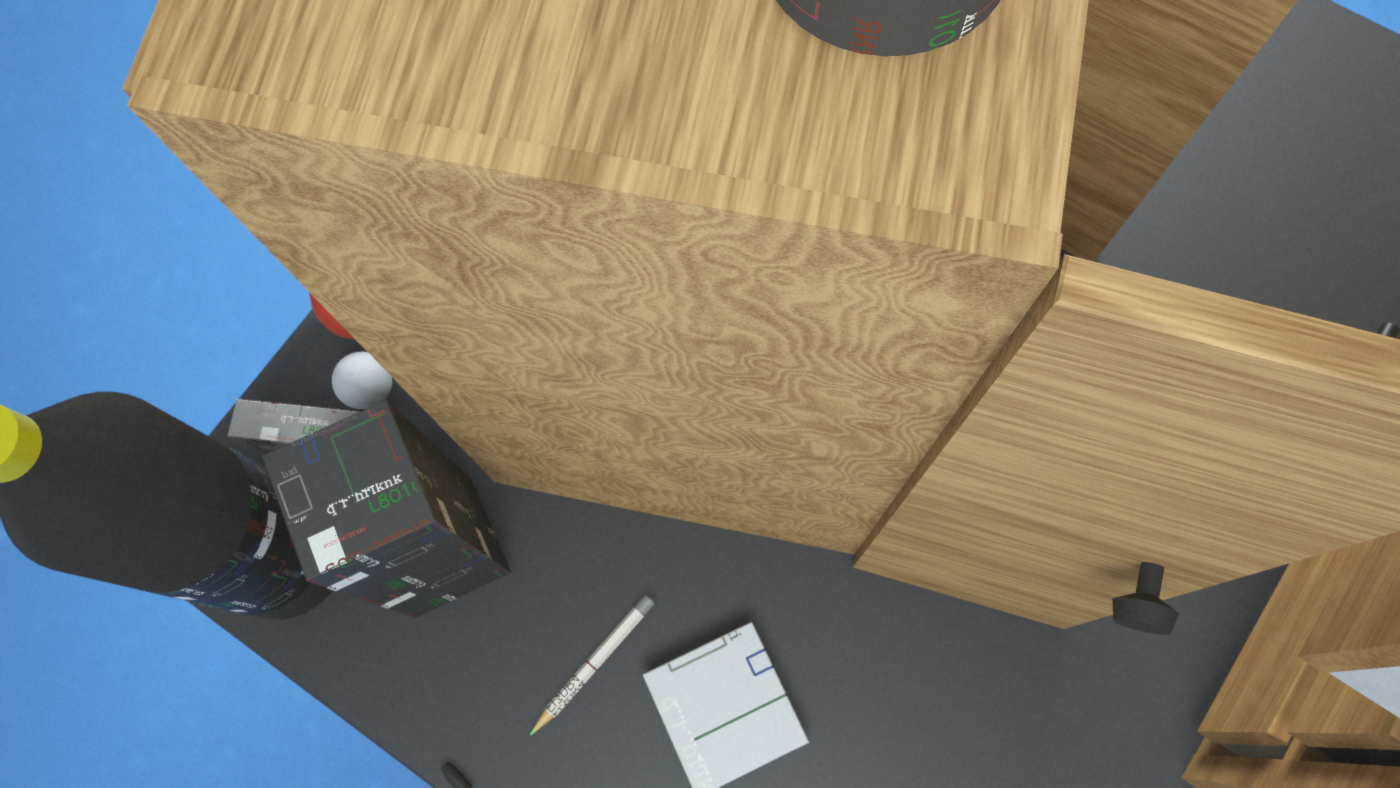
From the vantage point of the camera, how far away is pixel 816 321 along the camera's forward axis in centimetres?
34.0

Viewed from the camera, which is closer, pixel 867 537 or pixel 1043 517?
pixel 1043 517

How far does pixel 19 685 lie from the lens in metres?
1.532

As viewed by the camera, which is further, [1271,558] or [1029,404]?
[1271,558]

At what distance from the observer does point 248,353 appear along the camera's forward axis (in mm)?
1668

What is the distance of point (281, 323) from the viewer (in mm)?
1681

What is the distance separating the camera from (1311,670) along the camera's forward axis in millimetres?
590

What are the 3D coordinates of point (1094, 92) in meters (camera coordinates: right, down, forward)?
(0.227, -0.173, 0.624)

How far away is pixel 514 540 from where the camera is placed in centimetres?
73.6

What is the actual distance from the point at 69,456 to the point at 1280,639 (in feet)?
2.123

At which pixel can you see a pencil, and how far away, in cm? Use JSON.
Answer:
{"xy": [594, 661], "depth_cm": 70.3}

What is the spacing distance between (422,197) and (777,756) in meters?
0.465

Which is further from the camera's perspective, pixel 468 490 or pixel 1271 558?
pixel 468 490

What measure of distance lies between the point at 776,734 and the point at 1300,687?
0.293m

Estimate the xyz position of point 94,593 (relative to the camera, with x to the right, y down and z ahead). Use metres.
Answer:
(-0.873, 0.288, 1.567)

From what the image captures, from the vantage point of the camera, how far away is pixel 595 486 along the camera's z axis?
0.685 meters

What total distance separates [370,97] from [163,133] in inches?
2.52

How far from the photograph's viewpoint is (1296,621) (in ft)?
2.079

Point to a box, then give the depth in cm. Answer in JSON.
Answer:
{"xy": [725, 709], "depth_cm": 67.1}
